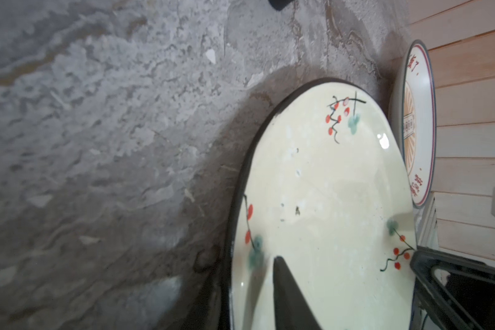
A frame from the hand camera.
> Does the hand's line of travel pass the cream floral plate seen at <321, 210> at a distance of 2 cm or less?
no
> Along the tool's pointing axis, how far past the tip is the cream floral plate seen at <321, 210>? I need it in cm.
about 3.9 cm
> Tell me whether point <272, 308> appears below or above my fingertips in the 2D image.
below
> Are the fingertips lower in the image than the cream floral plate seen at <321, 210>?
yes
